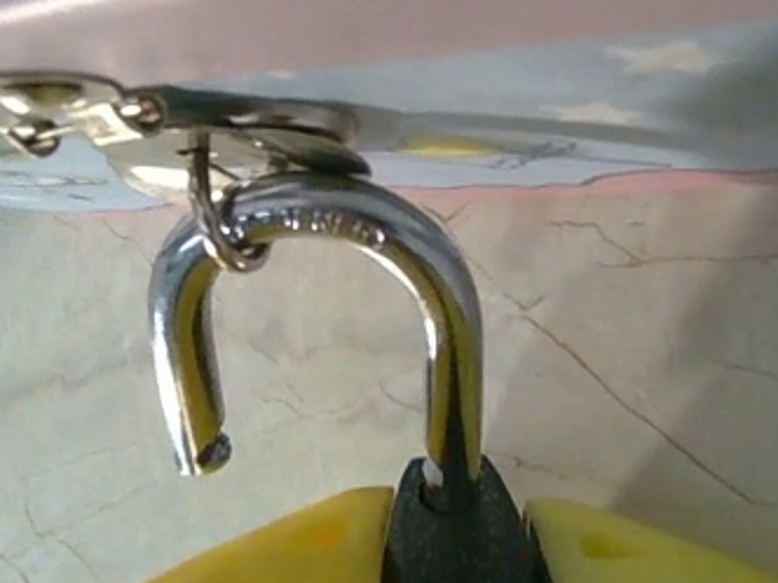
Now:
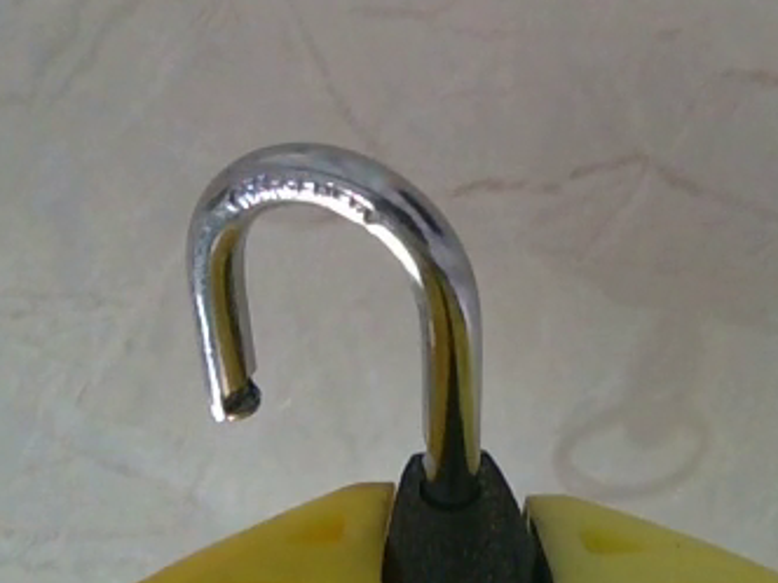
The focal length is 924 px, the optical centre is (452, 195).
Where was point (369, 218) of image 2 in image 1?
moved
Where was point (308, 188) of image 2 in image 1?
moved
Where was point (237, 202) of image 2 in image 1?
moved
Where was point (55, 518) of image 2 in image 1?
out of view
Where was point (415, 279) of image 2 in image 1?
moved
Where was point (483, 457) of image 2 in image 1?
on the gripper
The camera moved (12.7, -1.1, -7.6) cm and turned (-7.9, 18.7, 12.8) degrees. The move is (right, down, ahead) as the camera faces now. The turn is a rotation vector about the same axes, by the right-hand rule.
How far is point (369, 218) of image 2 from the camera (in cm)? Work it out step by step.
Same point in image 1: it moved, so can't triangulate
Depth ~ 7.8 cm
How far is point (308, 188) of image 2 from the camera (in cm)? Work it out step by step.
Same point in image 1: it moved, so can't triangulate
Depth ~ 7.9 cm
